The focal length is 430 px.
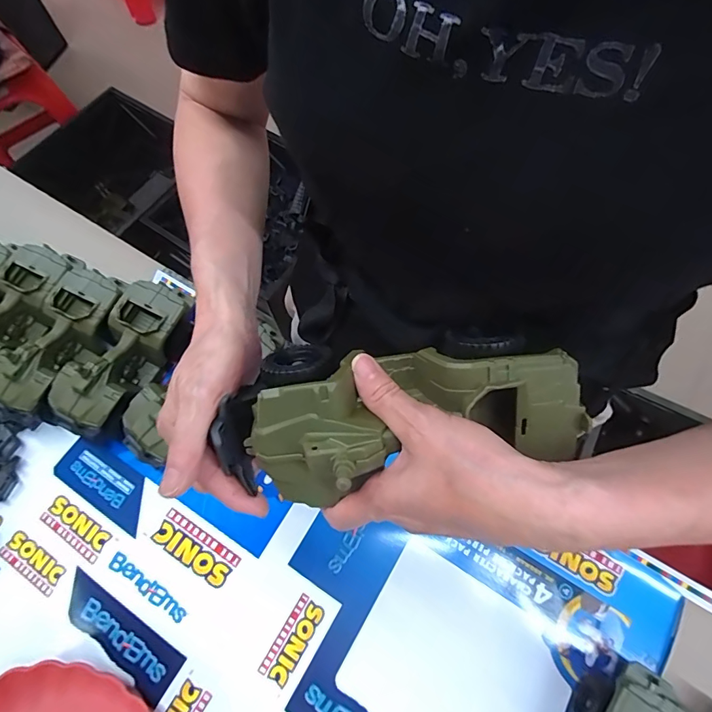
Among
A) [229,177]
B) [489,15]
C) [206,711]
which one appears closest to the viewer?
[489,15]

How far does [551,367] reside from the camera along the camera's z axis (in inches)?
8.57

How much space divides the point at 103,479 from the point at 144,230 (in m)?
0.831

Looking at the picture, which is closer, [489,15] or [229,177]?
[489,15]

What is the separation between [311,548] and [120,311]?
0.340 meters

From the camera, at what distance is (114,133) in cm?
128.8

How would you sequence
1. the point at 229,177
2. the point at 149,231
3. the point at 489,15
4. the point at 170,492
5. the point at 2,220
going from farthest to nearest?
the point at 149,231
the point at 2,220
the point at 229,177
the point at 170,492
the point at 489,15

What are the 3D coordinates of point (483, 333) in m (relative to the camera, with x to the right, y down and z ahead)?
(0.073, -0.013, 0.245)

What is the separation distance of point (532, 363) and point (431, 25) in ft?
0.495

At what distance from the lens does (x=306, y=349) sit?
0.909 ft

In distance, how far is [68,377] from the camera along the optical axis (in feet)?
1.498

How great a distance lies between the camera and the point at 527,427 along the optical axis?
23.0cm

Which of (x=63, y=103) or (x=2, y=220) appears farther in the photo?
(x=63, y=103)

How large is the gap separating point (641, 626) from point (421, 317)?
1.330 ft

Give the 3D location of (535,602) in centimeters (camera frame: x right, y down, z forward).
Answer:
(18.0, 24.7, 43.1)

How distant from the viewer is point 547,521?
0.586ft

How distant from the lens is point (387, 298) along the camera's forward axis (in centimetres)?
28.2

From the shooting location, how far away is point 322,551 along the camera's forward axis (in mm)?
450

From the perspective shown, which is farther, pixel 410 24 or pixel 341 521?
pixel 341 521

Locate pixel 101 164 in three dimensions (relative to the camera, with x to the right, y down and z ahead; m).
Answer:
(-0.774, -0.581, 1.301)

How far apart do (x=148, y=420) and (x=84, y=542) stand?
157 mm

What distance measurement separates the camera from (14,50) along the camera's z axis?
3.569ft

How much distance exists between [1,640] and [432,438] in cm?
49.8
